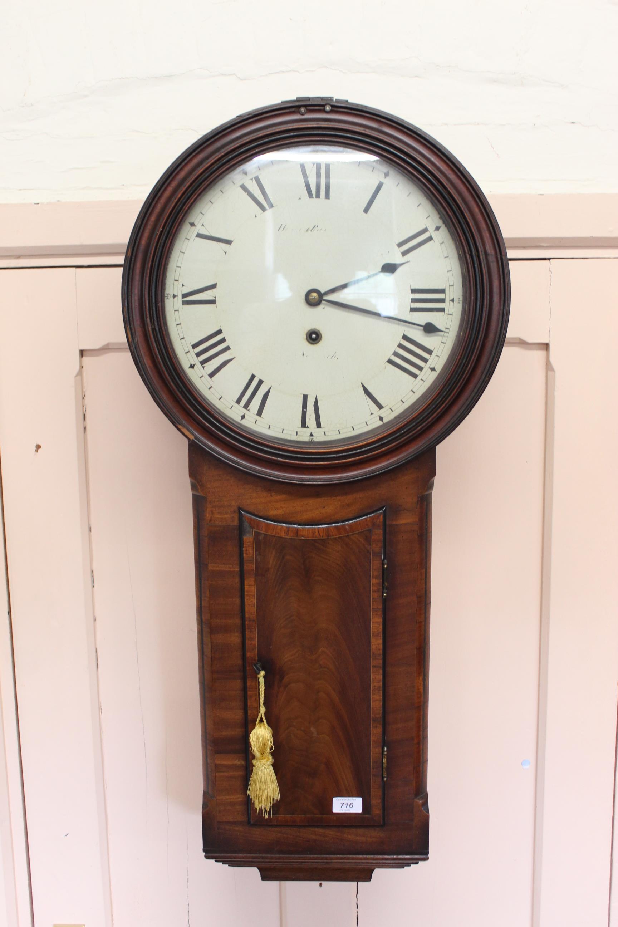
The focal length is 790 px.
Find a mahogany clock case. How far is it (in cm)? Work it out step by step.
Pixel: (317, 538)
Edge pixels: (317, 98), (317, 877)
Apparent size = 877 - 98 = 779 px
True size ≈ 100.0 cm
Depth = focal length * true size / apparent size = 790 * 100.0 / 779 = 101.4 cm
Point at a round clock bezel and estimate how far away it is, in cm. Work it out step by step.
Pixel: (422, 173)
Edge pixels: (125, 260), (506, 312)
Apparent size = sqrt((506 - 125)^2 + (312 - 260)^2) = 385 px
True size ≈ 47.2 cm
Depth = focal length * true size / apparent size = 790 * 47.2 / 385 = 96.9 cm
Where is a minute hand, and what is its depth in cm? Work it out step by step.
Pixel: (386, 318)
Edge pixels: (322, 300), (443, 330)
Apparent size = sqrt((443 - 322)^2 + (330 - 300)^2) = 125 px
True size ≈ 15.7 cm
Depth = focal length * true size / apparent size = 790 * 15.7 / 125 = 99.2 cm
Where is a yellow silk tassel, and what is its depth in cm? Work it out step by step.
Pixel: (263, 760)
Edge pixels: (259, 669), (267, 816)
Apparent size = sqrt((267 - 259)^2 + (816 - 669)^2) = 147 px
True size ≈ 19.2 cm
Depth = focal length * true size / apparent size = 790 * 19.2 / 147 = 103.2 cm
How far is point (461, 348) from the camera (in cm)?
97.9
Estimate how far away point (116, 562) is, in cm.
126.1
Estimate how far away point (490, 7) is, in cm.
116.7
